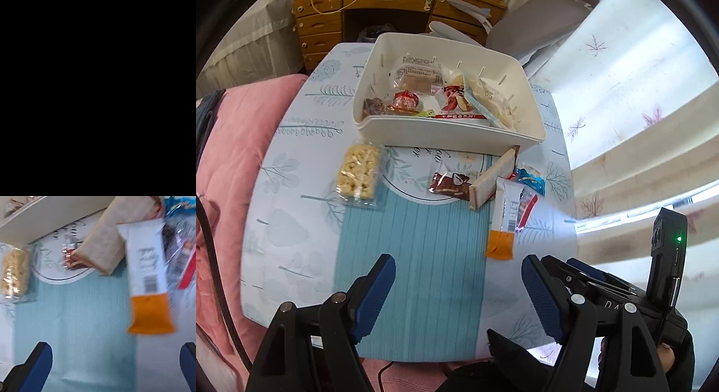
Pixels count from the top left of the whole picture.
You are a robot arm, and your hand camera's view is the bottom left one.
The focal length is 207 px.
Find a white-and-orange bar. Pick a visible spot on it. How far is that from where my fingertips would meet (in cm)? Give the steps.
Where the fingertips would meet: at (118, 346), depth ≈ 12.9 cm
White-and-orange bar: at (149, 280), depth ≈ 21.8 cm
Forward = object depth − fingertip depth = 21.8 − 12.9 = 8.9 cm
Right of the fingertips ≈ 3.4 cm
Down from the fingertips ≈ -4.6 cm
Total distance = √(forward² + right² + down²) = √(8.9² + 3.4² + (-4.6)²) = 10.6 cm
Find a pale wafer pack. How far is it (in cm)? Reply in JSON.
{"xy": [112, 226], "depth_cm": 23.4}
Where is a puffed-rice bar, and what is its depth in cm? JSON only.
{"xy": [15, 272], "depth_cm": 31.8}
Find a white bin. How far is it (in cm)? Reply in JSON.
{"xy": [82, 199], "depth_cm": 25.8}
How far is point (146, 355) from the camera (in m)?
0.234
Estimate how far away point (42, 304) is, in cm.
31.4
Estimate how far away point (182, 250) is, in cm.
23.8
